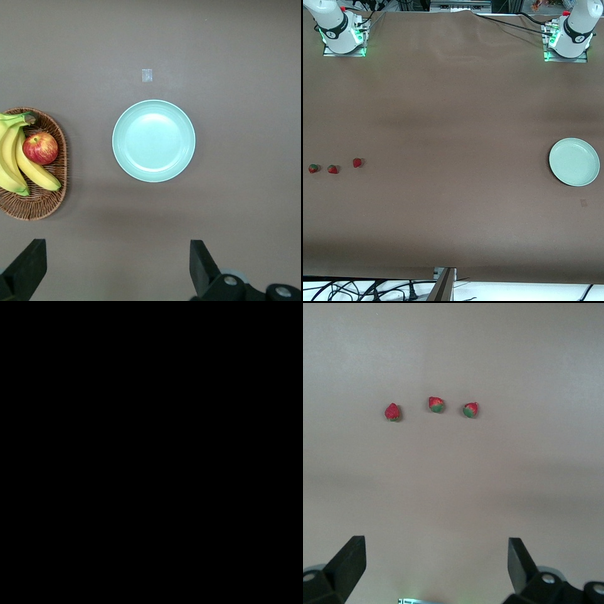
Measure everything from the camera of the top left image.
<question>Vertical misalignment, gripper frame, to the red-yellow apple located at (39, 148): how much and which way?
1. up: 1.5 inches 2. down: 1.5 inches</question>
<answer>1. up: 1.5 inches</answer>
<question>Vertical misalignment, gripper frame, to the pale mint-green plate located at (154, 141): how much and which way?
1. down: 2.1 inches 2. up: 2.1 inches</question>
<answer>2. up: 2.1 inches</answer>
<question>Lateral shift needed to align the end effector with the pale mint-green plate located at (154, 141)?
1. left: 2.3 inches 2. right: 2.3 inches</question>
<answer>2. right: 2.3 inches</answer>
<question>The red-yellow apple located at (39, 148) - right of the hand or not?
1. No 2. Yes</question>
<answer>1. No</answer>
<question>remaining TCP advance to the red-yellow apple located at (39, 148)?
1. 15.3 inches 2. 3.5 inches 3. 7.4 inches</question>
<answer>1. 15.3 inches</answer>
